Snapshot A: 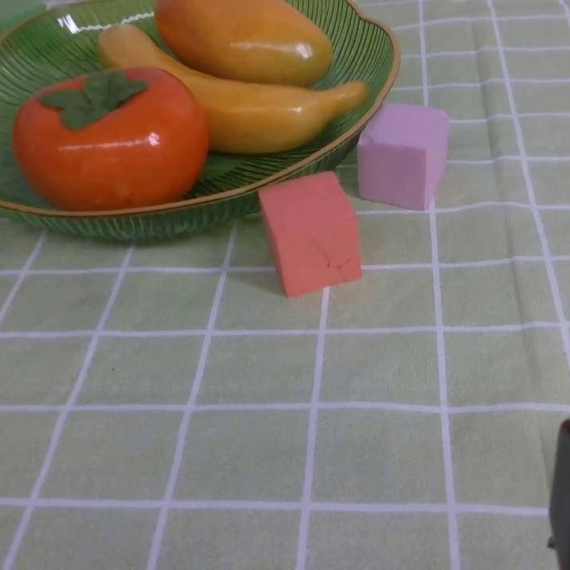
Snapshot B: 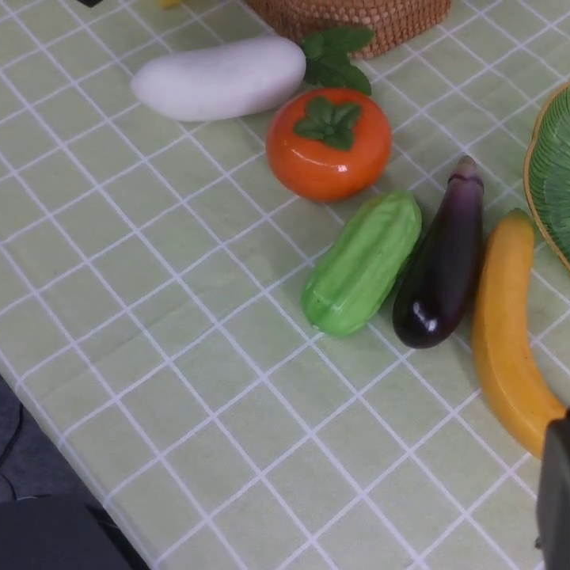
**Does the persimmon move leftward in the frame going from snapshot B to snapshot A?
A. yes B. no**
A

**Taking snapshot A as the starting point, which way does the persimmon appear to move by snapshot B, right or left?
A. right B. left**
A

